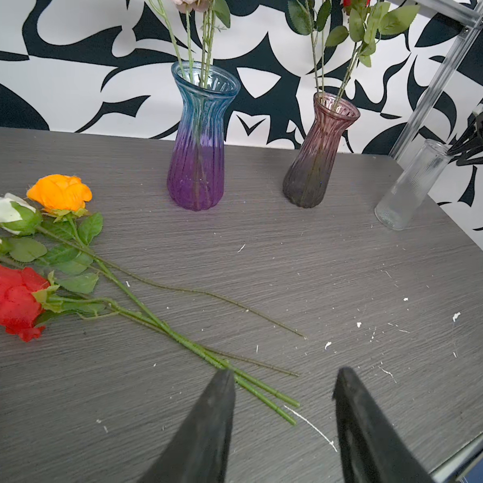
If you push the big leaf at (27, 248) sideways from its left side, as seen from the camera, does it move away from the gripper or toward the gripper?
toward the gripper

From the camera's perspective, if the gripper moves sideways to knock the red bloom at (5, 304) aside, is the gripper side farthest from the red bloom at (5, 304) its right or left?
right

If the big leaf at (27, 248) were pushed directly away from the centre of the photo, which way would it move in the image, left or right?
left

Starting at the middle of the photo, does the path to the red bloom at (5, 304) head away from or towards the right border?
away from

